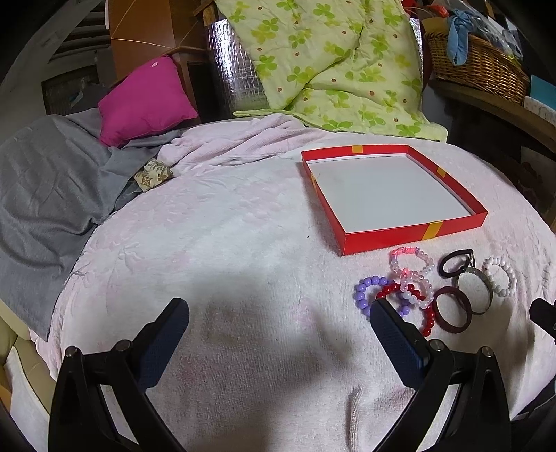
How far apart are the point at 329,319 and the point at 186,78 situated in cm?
96.5

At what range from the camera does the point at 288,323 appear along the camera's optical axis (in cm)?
18.6

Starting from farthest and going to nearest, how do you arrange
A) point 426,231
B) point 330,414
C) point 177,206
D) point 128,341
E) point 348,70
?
point 348,70 > point 177,206 > point 426,231 > point 330,414 > point 128,341

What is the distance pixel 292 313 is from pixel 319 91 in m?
0.855

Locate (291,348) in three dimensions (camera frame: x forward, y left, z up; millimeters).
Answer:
(168, -12, -96)

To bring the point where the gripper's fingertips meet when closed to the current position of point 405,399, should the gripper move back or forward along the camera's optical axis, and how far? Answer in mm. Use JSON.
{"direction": "back", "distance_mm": 18}

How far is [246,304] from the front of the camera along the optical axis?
0.206 m

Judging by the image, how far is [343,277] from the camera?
215 millimetres

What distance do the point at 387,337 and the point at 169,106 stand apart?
0.820 m

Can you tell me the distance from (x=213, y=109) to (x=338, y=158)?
0.784 metres

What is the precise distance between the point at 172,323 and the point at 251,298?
0.129m

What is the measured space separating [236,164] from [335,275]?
1.399 ft

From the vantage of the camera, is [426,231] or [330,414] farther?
[426,231]

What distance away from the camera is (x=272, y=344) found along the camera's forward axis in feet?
0.569

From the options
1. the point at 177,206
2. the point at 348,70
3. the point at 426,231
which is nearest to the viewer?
the point at 426,231

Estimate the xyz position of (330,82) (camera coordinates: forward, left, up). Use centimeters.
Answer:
(66.5, -21.0, 62.1)

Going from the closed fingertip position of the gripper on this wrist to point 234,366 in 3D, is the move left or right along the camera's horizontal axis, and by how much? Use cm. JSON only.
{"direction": "left", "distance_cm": 3.8}

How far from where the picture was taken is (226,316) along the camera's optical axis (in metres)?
0.198

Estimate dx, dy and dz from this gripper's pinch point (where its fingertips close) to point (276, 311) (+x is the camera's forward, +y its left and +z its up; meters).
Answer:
(0.066, 0.001, -0.035)

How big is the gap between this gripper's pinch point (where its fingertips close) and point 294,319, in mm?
72

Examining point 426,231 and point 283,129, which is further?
point 283,129

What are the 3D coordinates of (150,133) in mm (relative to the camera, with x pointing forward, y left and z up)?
(589, 452, 372)

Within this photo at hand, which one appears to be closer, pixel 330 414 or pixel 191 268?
pixel 330 414

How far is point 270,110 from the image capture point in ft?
2.121

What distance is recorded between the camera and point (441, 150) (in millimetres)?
473

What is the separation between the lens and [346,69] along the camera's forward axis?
649 millimetres

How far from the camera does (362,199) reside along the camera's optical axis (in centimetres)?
30.0
